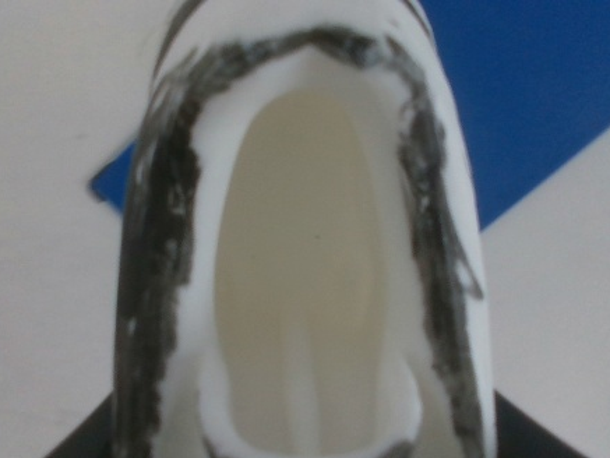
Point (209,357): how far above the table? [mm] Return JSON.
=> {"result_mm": 134}
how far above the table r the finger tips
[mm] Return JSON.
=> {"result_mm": 99}
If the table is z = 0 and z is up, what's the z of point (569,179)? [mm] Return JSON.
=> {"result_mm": 0}
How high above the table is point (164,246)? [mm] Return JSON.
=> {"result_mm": 135}
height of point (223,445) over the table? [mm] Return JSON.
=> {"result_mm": 141}
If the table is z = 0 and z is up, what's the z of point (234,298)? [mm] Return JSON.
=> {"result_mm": 108}
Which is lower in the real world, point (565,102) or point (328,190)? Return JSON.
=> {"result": "point (565,102)"}
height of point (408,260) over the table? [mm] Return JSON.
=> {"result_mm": 114}
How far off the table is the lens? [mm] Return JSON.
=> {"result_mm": 206}
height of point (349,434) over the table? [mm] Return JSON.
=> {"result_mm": 131}
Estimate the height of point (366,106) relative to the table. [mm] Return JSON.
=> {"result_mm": 115}
